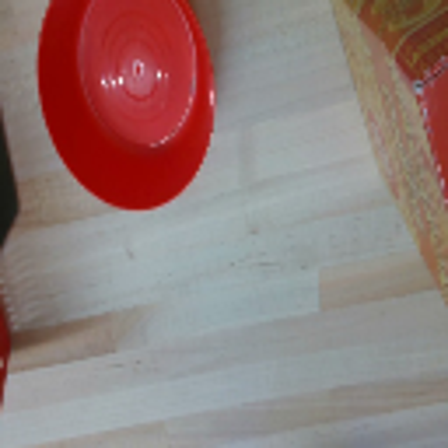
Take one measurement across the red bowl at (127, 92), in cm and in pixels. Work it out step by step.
Actual span ≈ 12.5 cm
Edge pixels: (43, 105), (211, 105)
Span in pixels = 211 − 43 = 168 px
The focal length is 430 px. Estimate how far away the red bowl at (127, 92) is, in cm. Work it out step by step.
Depth = focal length × actual span ÷ span in pixels = 430 × 12.5 ÷ 168 = 32.0 cm
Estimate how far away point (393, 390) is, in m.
0.45
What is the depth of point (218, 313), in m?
0.41
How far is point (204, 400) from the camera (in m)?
0.45
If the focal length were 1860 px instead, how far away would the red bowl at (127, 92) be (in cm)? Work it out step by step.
Depth = focal length × actual span ÷ span in pixels = 1860 × 12.5 ÷ 168 = 138.4 cm
